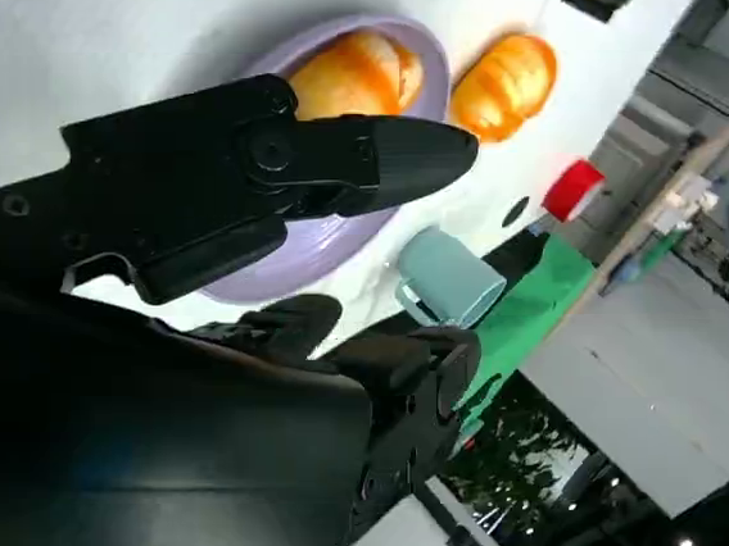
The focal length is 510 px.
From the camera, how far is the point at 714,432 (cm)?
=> about 215.5 centimetres
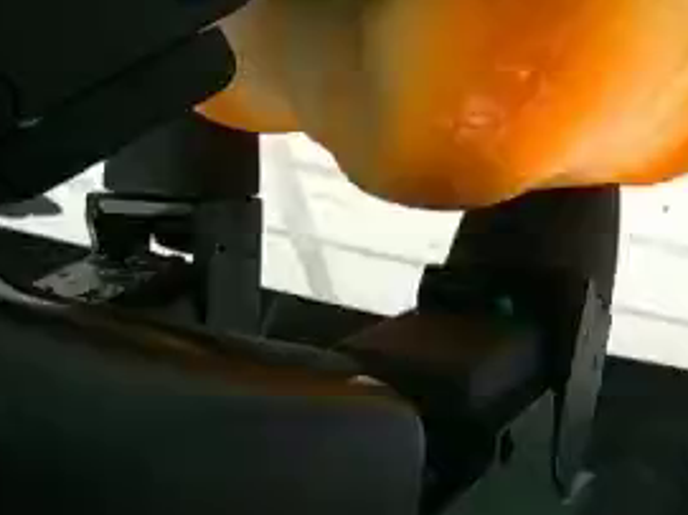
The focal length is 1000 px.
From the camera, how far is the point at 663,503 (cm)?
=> about 68.3 centimetres
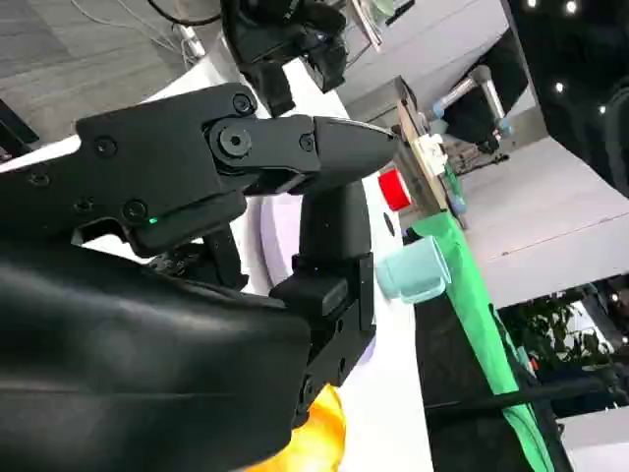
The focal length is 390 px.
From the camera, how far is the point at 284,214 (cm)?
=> about 36.3 centimetres
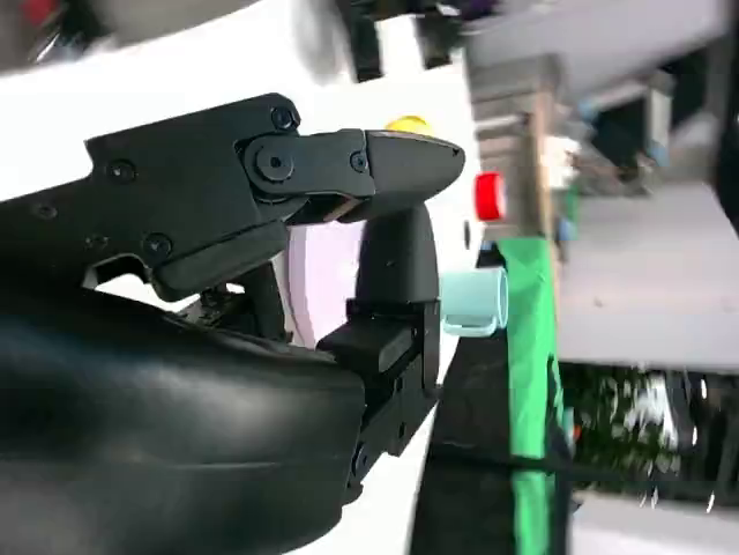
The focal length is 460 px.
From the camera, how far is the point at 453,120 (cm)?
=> about 70.1 centimetres
